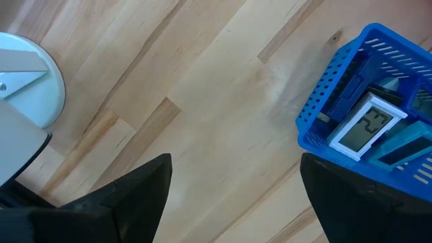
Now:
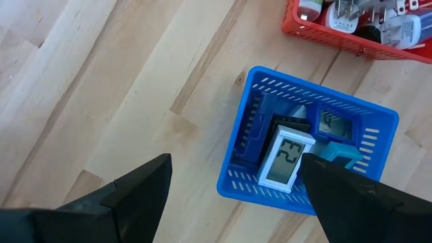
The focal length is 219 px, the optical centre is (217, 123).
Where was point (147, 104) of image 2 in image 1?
[237, 46]
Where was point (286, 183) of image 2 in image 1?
[357, 151]
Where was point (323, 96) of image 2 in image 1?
[430, 70]
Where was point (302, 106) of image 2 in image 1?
[396, 79]
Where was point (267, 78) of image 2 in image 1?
[377, 39]
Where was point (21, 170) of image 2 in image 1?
[115, 86]
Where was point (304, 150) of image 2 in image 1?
[387, 123]
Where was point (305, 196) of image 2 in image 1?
[371, 168]
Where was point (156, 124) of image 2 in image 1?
[240, 68]
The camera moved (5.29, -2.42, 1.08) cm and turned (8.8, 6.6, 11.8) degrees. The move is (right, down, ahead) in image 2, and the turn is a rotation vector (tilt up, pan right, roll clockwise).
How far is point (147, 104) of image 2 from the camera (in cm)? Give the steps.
Match in image 1: (237, 46)
Lens distortion: small
Corrected for the turn = (237, 46) rotated by (-8.8, -6.6, -11.8) degrees = (199, 82)
Shift in x = 199 - 147 = 52 px
Pixels from centre = 199 - 217 = -18 px
Depth = (focal length × move right - pixels from centre × move ahead) / shift = (219 × 5.29 - (-18) × 1.08) / 52 = (1158.51 - (-19.44)) / 52 = 1177.95 / 52 = 22.7 cm
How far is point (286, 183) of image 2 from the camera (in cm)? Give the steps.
Match in image 1: (357, 151)
Lens distortion: small
Corrected for the turn = (357, 151) rotated by (-8.8, -6.6, -11.8) degrees = (332, 157)
Shift in x = 332 - 286 = 46 px
Pixels from centre = 332 - 217 = 115 px
Depth = (focal length × move right - pixels from centre × move ahead) / shift = (219 × 5.29 - 115 × 1.08) / 46 = (1158.51 - 124.2) / 46 = 1034.31 / 46 = 22.5 cm
